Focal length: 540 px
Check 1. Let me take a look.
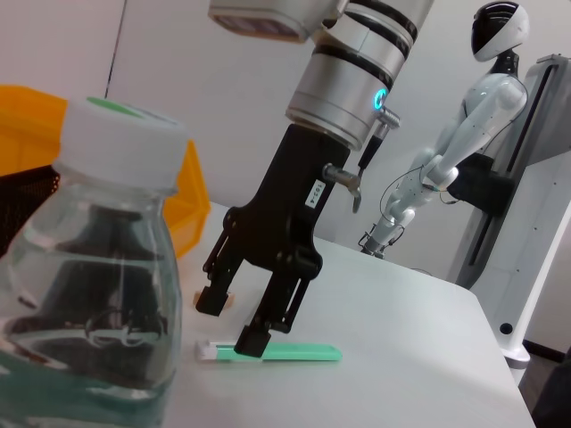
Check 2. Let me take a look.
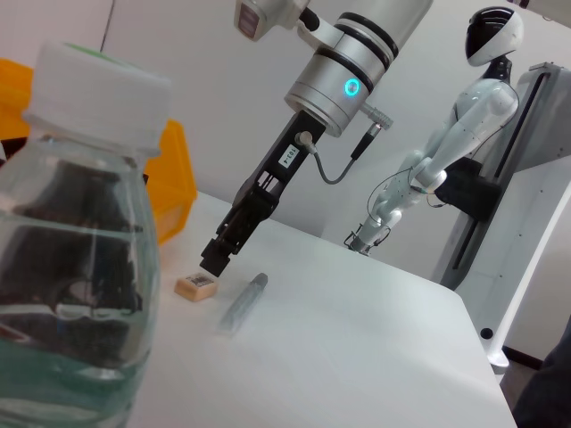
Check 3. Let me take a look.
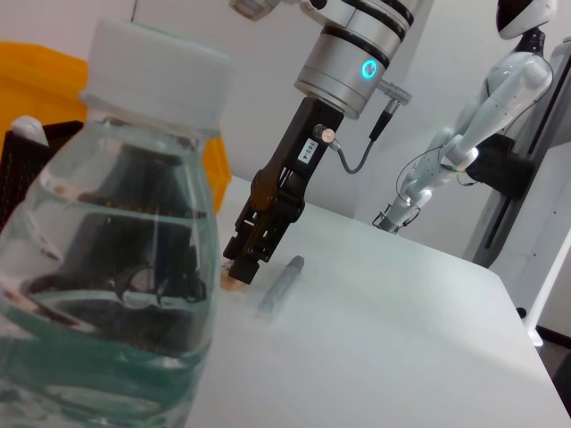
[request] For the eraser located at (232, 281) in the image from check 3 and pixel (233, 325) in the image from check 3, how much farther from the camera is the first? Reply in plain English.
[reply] Relative to the camera, the eraser located at (232, 281) in the image from check 3 is deeper than pixel (233, 325) in the image from check 3 by 6 centimetres.
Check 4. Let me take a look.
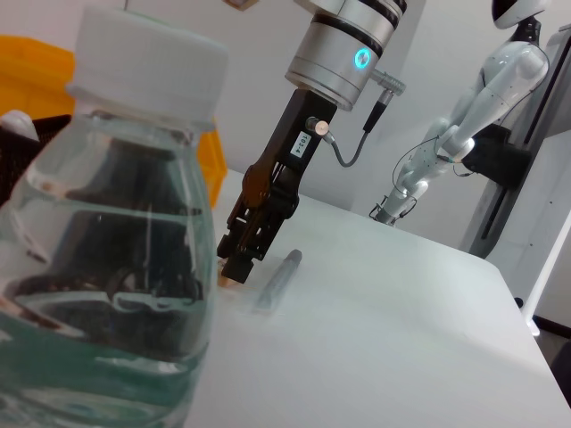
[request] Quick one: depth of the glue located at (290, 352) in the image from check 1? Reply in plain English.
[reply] From where the picture was taken, the glue located at (290, 352) in the image from check 1 is about 41 centimetres away.
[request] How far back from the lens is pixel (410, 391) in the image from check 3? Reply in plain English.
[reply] As far as I can tell, pixel (410, 391) in the image from check 3 is 37 centimetres from the camera.
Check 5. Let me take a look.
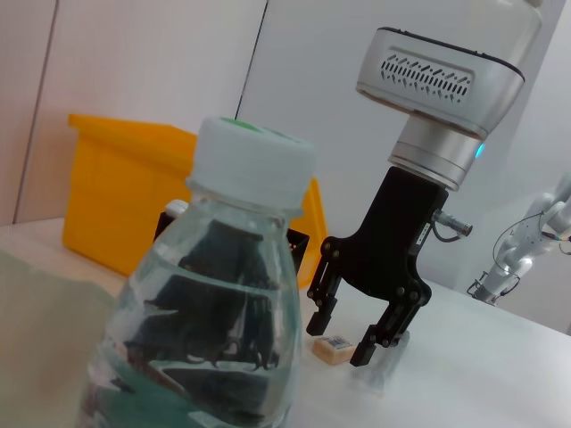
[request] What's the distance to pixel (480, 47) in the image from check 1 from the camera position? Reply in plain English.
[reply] Pixel (480, 47) in the image from check 1 sits 194 centimetres from the camera.
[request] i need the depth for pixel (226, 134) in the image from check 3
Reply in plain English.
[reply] Seen from the camera, pixel (226, 134) in the image from check 3 lies at a depth of 81 centimetres.
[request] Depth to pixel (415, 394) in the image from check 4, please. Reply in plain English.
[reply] Along the camera's viewing axis, pixel (415, 394) in the image from check 4 is 36 centimetres out.
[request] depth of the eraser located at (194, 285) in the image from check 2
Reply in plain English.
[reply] Seen from the camera, the eraser located at (194, 285) in the image from check 2 lies at a depth of 44 centimetres.
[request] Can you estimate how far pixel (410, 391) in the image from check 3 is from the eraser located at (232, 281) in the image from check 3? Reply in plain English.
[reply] The direct distance between the eraser located at (232, 281) in the image from check 3 and pixel (410, 391) in the image from check 3 works out to 16 centimetres.
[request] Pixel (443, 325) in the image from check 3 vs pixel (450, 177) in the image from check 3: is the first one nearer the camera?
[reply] yes
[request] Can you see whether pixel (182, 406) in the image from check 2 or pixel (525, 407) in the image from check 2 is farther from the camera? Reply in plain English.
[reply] As for pixel (182, 406) in the image from check 2 and pixel (525, 407) in the image from check 2, the farther away is pixel (525, 407) in the image from check 2.
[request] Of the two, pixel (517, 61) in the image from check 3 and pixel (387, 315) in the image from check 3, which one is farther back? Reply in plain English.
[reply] Comparing pixel (517, 61) in the image from check 3 with pixel (387, 315) in the image from check 3, the object at greater depth is pixel (517, 61) in the image from check 3.
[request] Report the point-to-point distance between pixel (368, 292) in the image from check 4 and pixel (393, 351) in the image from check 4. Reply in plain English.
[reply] The distance of pixel (368, 292) in the image from check 4 from pixel (393, 351) in the image from check 4 is about 10 centimetres.
